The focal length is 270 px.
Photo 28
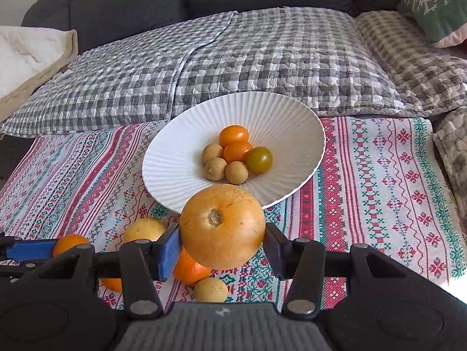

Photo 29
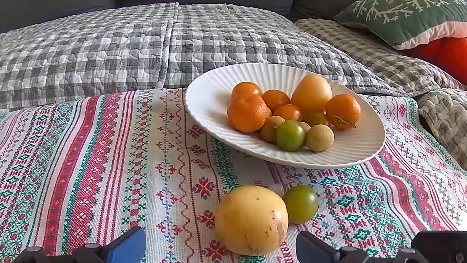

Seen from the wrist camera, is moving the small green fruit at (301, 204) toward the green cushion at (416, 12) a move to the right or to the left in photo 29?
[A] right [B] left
A
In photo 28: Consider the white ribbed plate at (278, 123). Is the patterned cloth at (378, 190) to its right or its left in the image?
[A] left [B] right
B
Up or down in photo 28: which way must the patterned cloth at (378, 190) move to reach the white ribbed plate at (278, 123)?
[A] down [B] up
B
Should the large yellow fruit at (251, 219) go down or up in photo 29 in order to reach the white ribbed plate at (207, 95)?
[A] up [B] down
A
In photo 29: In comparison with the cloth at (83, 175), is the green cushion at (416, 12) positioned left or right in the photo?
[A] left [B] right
B
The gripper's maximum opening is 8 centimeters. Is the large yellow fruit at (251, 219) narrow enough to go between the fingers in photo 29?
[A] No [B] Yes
B
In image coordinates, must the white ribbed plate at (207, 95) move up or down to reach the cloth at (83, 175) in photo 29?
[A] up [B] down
B
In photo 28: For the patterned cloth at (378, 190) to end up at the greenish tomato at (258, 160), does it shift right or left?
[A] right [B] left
B
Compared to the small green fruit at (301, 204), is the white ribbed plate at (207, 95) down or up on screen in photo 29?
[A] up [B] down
A
